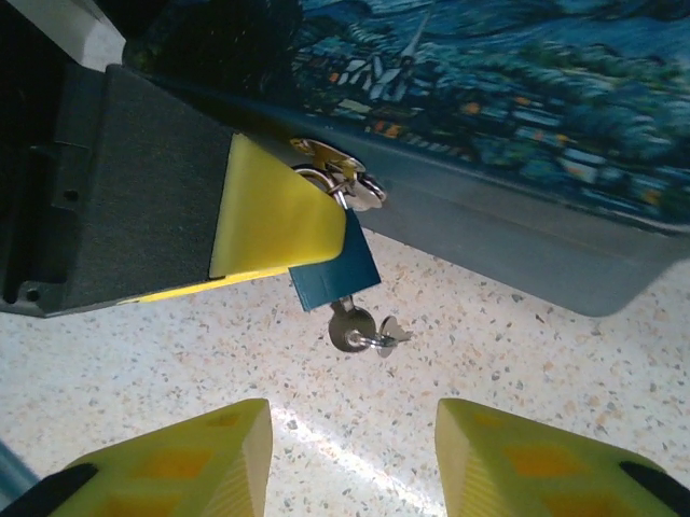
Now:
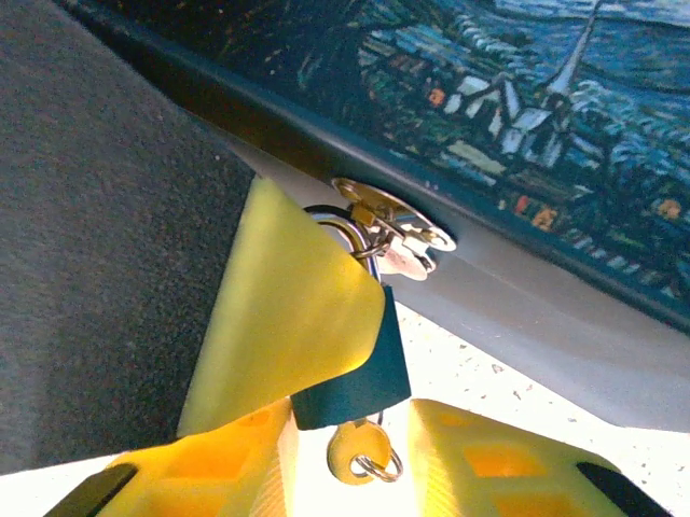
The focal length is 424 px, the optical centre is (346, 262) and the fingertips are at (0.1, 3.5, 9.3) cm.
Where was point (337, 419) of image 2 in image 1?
[328, 296]
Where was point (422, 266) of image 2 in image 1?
[376, 196]
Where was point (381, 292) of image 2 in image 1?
[340, 209]
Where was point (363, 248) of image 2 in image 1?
[331, 186]
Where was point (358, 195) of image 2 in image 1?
[310, 149]
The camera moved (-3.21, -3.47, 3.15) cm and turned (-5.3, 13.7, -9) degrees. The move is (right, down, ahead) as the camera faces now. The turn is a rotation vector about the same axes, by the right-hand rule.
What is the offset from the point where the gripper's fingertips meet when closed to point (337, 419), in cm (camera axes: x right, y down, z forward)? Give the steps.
In image 1: (328, 296)
Lens distortion: small
Corrected for the turn = (328, 296) rotated by (5.3, -13.7, 9) degrees = (222, 246)
Parallax in y = 246 - 419 = -173 px
Pixels from centre = 246 - 262 = -16 px
Depth = (focal length * move down - pixels from centre * move ahead) / parallax = (424 * (-3.47) - (-16) * 3.15) / (-173) = (-1471.28 - (-50.4)) / (-173) = -1420.88 / (-173) = 8.2 cm
Right of the camera = (x - centre x) * depth / focal length = (337 - 346) * 8.2 / 424 = -0.2 cm
Down from the camera = (y - centre y) * depth / focal length = (419 - 262) * 8.2 / 424 = 3.0 cm
Offset = (right, down, depth) - fingertips = (-0.2, 3.0, 8.2) - (0.1, 3.5, 9.3) = (-0.3, -0.5, -1.1) cm
Between the fingers? yes
